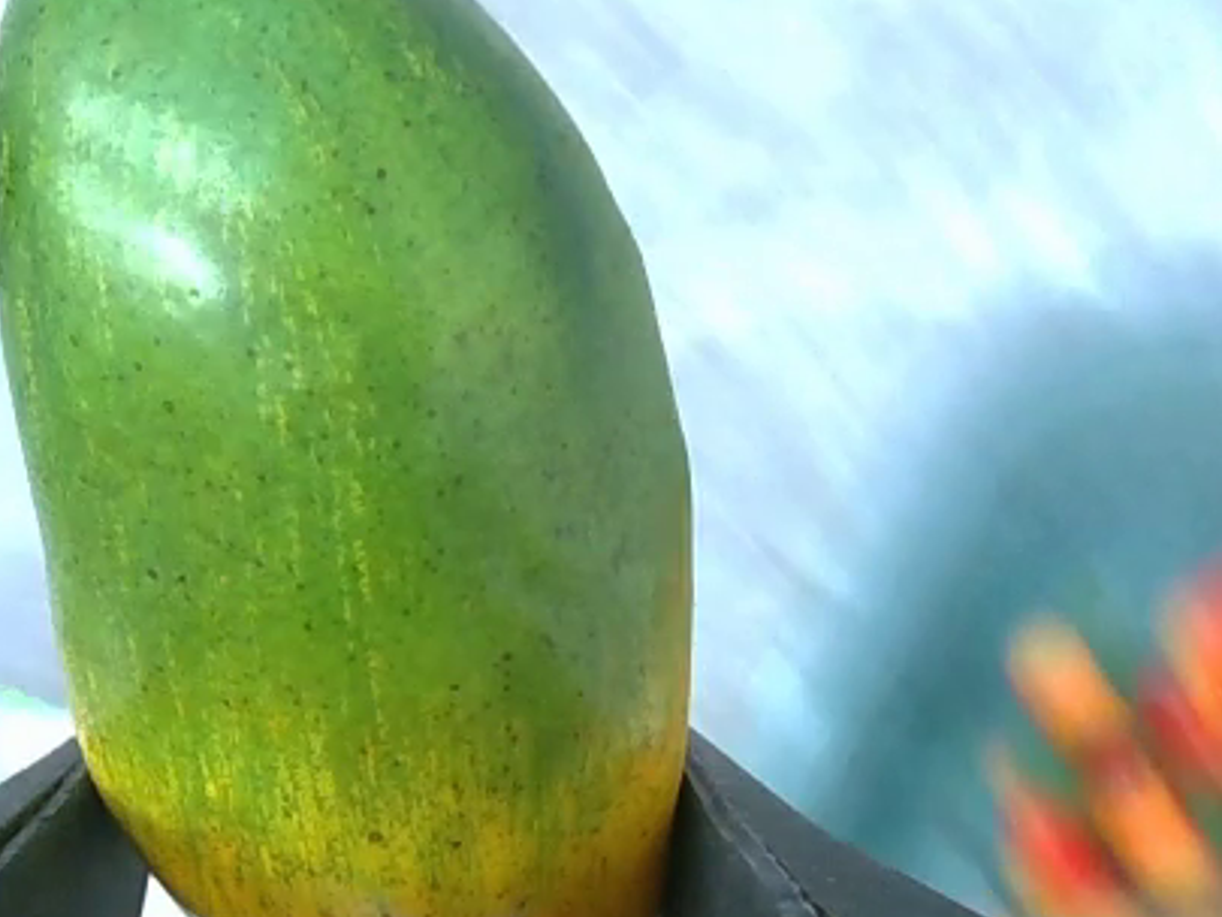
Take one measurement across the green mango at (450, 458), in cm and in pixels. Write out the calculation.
Actual span ≈ 5.7 cm
Opposite edges: (44, 536), (676, 416)
Span in the image = √((676 - 44)² + (536 - 416)²) = 643 px
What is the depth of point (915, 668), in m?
0.407
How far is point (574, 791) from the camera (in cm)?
10.7
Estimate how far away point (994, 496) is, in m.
0.410
